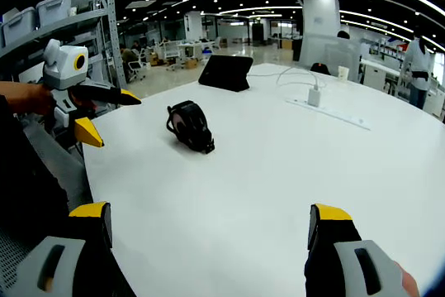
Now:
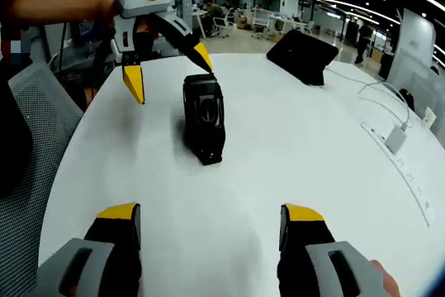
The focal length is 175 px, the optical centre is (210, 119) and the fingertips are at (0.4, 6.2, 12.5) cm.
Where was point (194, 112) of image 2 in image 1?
[191, 123]
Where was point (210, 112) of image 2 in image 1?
[201, 119]
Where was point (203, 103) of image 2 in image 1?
[194, 116]
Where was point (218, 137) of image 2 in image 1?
[208, 134]
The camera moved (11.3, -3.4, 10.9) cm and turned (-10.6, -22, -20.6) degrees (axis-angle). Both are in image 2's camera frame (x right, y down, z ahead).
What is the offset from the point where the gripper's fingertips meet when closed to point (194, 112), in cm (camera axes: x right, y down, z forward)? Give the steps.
In image 1: (191, 123)
Lens distortion: small
Without the rotation = (191, 123) rotated by (10.6, 22, 20.6) degrees = (264, 95)
Disparity in x = 264 - 194 = 70 px
Pixels from centre = 264 - 210 = 54 px
Depth = (focal length × move right - pixels from centre × move ahead) / disparity = (175 × 11.3 - 54 × 10.9) / 70 = (1977.5 - 588.6) / 70 = 1388.9 / 70 = 19.8 cm
Right of the camera = (x - centre x) × depth / focal length = (194 - 210) × 19.8 / 175 = -1.8 cm
Down from the camera = (y - centre y) × depth / focal length = (112 - 119) × 19.8 / 175 = -0.8 cm
Offset = (right, down, depth) - fingertips = (-1.8, -0.8, 19.8) - (0.4, 6.2, 12.5) = (-2.2, -7.0, 7.3) cm
Between the fingers? no
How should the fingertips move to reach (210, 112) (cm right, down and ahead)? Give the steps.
In image 1: (201, 119)
Lens distortion: small
Without the rotation = (201, 119) rotated by (10.6, 22, 20.6) degrees = (276, 95)
Disparity in x = 276 - 210 = 66 px
Pixels from centre = 276 - 210 = 66 px
Depth = (focal length × move right - pixels from centre × move ahead) / disparity = (175 × 11.3 - 66 × 10.9) / 66 = (1977.5 - 719.4) / 66 = 1258.1 / 66 = 19.1 cm
Right of the camera = (x - centre x) × depth / focal length = (210 - 210) × 19.1 / 175 = 0.0 cm
Down from the camera = (y - centre y) × depth / focal length = (112 - 119) × 19.1 / 175 = -0.8 cm
Offset = (right, down, depth) - fingertips = (0.0, -0.8, 19.1) - (0.4, 6.2, 12.5) = (-0.4, -7.0, 6.6) cm
Between the fingers? no
